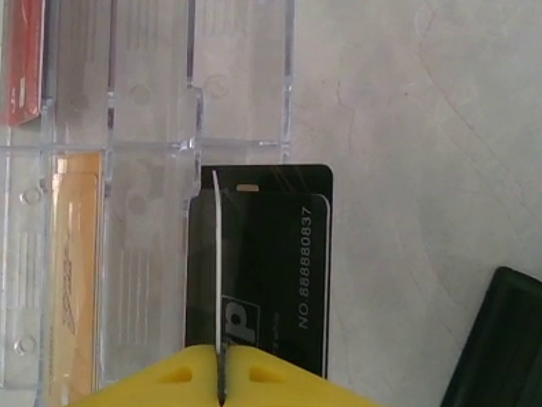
What is the true 3D distance from the spot at column 293, row 376 to the spot at column 300, row 285? A rough figure will do.
=> 4 centimeters
Report the depth value at the spot at column 293, row 376. A rough figure will do.
=> 8 centimeters
what depth is the spot at column 99, row 55 at
A rough figure will do.
=> 22 centimeters
Is the spot at column 361, row 388 out past 20 centimeters from the camera?
=> Yes
Figure out whether the spot at column 300, row 285 or the spot at column 519, row 369 is nearer the camera.
=> The spot at column 300, row 285
